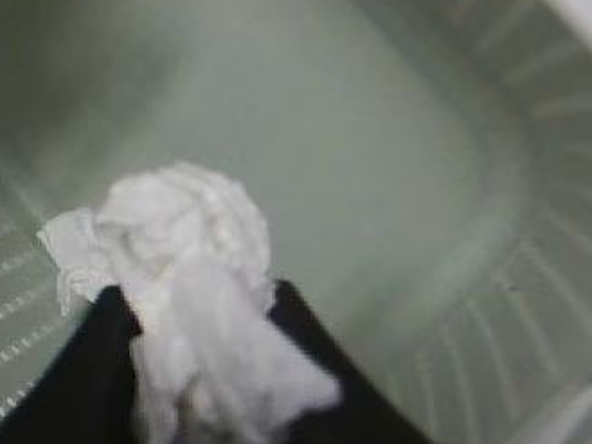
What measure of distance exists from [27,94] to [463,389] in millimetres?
190

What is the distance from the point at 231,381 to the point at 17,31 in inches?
10.68

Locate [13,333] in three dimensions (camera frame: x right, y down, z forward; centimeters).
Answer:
(-10.0, 4.0, 30.7)

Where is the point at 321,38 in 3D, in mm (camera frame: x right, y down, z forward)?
(9, -65, 312)

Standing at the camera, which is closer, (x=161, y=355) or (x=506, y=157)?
(x=161, y=355)

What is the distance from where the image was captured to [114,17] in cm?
32.4

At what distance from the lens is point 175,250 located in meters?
0.114

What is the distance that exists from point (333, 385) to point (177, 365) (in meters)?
0.019

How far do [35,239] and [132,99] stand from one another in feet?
0.211

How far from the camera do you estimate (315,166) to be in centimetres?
30.9

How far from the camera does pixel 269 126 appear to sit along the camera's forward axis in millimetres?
313

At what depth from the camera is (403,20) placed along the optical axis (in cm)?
30.8

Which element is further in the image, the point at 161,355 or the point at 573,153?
the point at 573,153

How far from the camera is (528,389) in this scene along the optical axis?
0.293 meters

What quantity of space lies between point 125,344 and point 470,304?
0.693 feet

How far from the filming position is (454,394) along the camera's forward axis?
295mm

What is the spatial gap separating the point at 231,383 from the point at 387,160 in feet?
0.713

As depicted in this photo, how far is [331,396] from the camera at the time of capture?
0.090 m

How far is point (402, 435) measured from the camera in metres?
0.085

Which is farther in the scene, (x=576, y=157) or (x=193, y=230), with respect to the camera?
(x=576, y=157)

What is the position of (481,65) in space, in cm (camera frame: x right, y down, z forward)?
(6.2, -5.3, 30.5)
